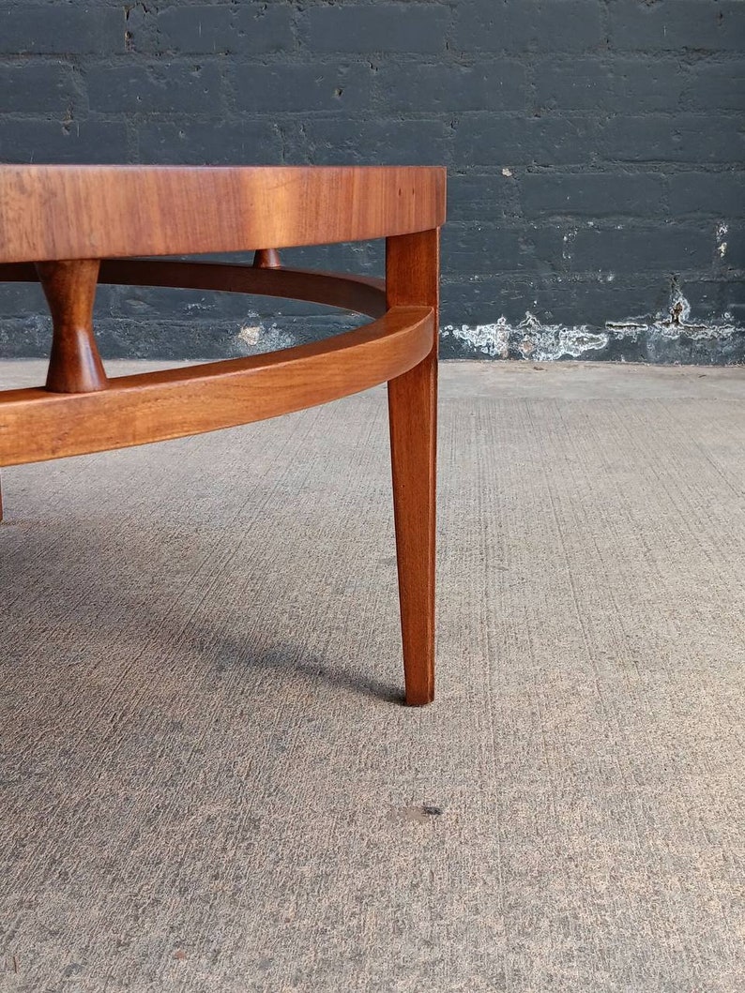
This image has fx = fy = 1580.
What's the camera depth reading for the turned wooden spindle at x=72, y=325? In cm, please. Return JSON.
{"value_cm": 102.2}
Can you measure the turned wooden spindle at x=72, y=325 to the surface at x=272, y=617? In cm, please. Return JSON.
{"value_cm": 47.2}
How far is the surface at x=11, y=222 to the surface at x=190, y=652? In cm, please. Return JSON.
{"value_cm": 49.7}
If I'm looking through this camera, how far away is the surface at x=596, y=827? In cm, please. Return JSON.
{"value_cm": 117.7}
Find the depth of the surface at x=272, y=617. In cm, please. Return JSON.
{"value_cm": 142.7}
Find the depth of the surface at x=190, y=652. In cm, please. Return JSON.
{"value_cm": 137.2}
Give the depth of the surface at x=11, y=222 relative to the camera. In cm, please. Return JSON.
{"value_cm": 98.5}
